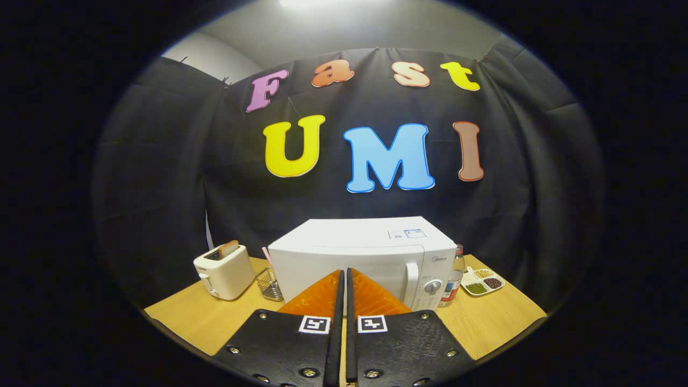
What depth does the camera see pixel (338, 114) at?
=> Its depth is about 66.2 cm.
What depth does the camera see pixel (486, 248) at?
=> Its depth is about 60.7 cm.
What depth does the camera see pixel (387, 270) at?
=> Its depth is about 30.3 cm.
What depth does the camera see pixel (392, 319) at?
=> Its depth is about 6.5 cm.
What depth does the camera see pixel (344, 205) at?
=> Its depth is about 68.9 cm.
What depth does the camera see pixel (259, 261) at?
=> Its depth is about 70.9 cm.
